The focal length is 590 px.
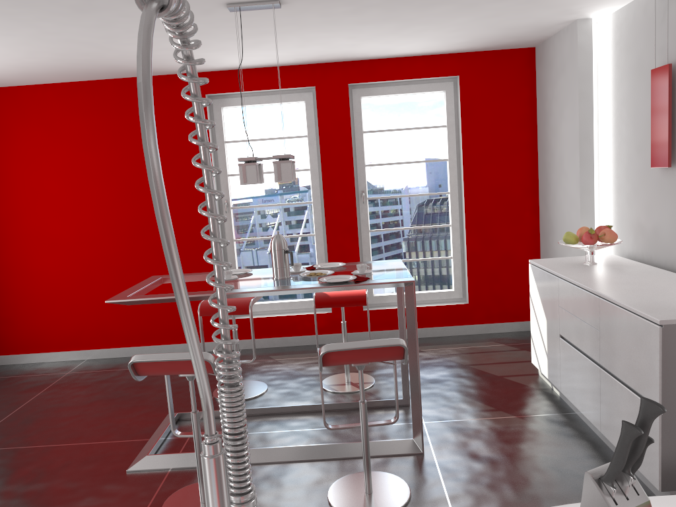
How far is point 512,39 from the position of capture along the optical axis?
4862 millimetres

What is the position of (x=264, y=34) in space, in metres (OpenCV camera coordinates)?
(-0.51, -1.53, 4.10)

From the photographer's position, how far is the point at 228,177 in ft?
18.2

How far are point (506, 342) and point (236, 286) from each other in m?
2.88

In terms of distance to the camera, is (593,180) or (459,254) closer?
(593,180)

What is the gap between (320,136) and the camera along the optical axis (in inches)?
211

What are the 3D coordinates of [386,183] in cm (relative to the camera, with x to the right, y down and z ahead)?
(46, -66, 554)

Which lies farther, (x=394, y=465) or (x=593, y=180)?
(x=593, y=180)

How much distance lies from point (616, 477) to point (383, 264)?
2843 millimetres

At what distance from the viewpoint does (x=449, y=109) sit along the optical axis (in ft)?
17.8

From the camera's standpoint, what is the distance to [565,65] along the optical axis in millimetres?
4576

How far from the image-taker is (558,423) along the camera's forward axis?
357cm

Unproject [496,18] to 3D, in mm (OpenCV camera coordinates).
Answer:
(1105, -1645, 4092)

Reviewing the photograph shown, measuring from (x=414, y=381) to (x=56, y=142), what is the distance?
4.07 meters

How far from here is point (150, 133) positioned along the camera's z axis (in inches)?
19.8

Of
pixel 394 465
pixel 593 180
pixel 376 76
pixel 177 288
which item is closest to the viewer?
pixel 177 288

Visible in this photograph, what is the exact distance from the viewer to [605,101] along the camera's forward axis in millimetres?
4400

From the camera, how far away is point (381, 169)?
5.52 m

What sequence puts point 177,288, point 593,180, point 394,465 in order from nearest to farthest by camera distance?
point 177,288 < point 394,465 < point 593,180

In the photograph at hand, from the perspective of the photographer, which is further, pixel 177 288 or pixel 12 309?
pixel 12 309

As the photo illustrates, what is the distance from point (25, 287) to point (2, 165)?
116cm

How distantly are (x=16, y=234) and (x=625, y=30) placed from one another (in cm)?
539

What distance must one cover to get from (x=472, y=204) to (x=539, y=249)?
762 millimetres
